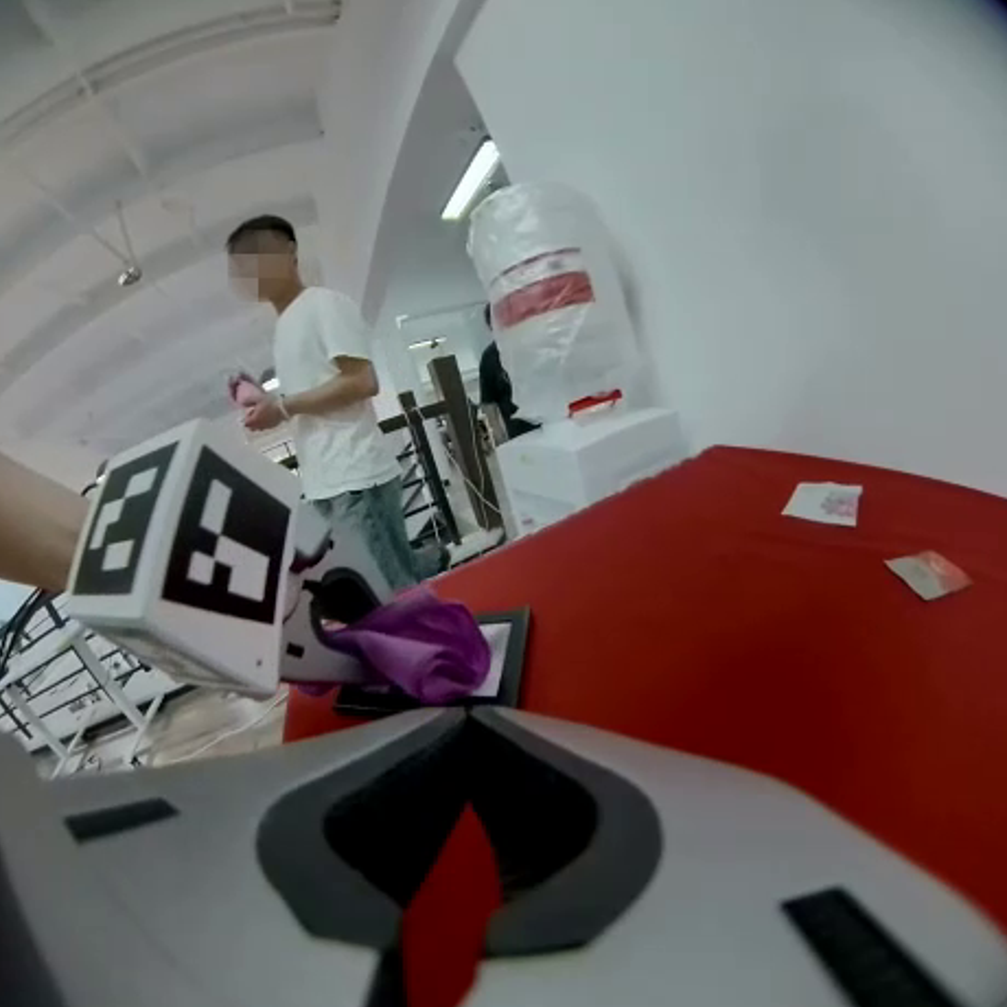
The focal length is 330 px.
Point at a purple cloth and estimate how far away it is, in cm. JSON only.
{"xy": [423, 644], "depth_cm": 19.6}
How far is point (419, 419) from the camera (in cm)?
187.8
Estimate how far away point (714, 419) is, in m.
0.52
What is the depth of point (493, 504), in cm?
216.6
